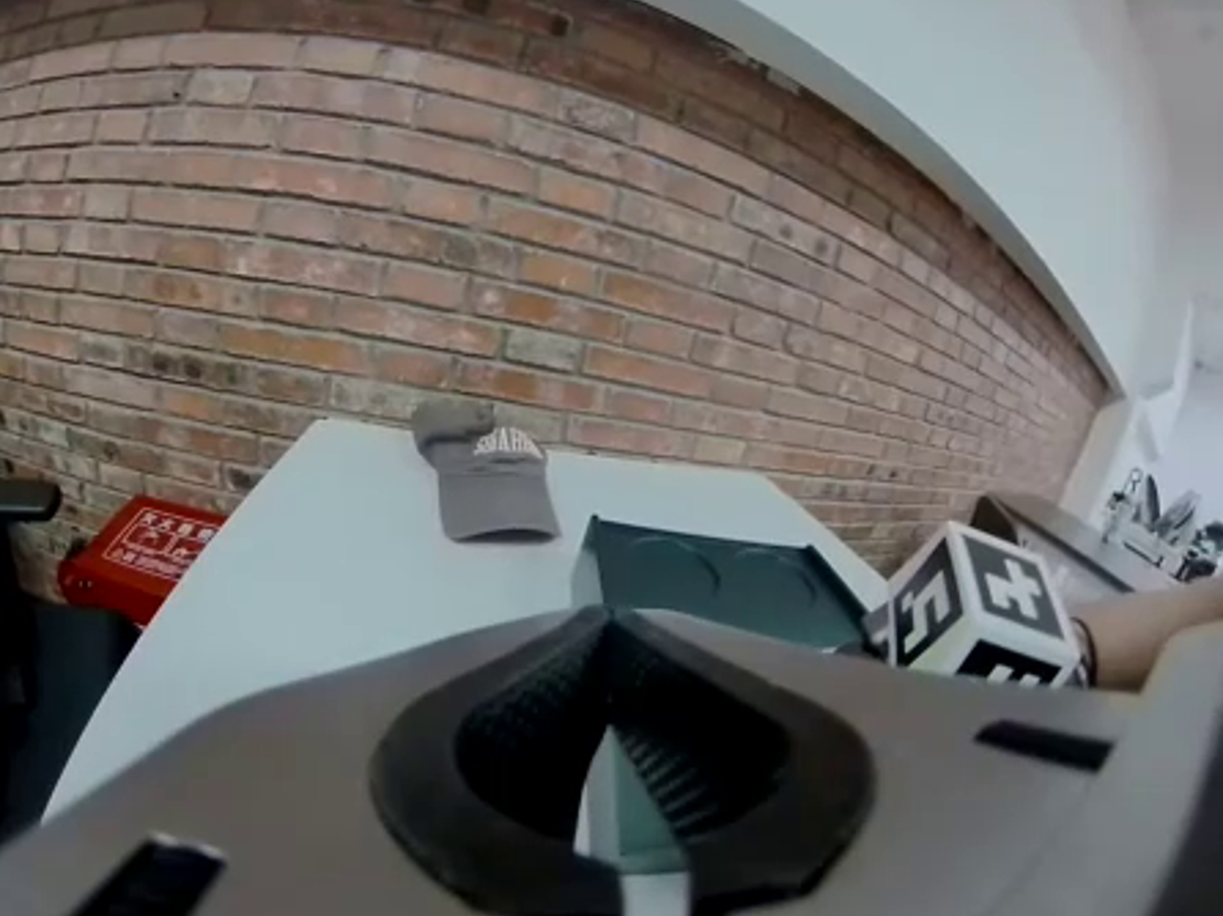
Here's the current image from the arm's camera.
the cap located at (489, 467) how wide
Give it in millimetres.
121
